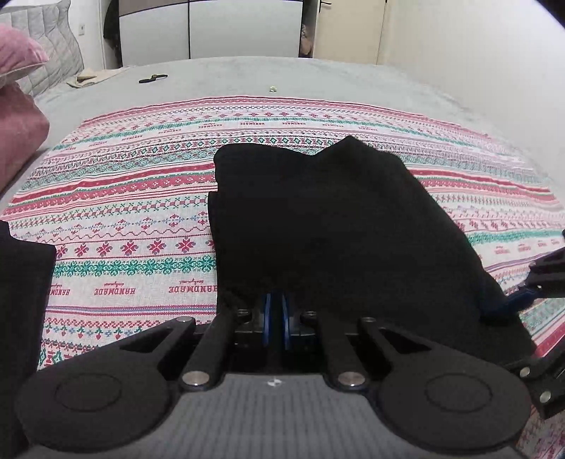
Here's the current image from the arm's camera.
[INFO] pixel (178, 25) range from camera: 137.1 centimeters
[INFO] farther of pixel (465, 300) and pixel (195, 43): pixel (195, 43)
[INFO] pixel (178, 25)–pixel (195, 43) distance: 21.7 centimeters
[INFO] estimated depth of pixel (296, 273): 17.9 centimeters
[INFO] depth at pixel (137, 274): 19.6 centimeters
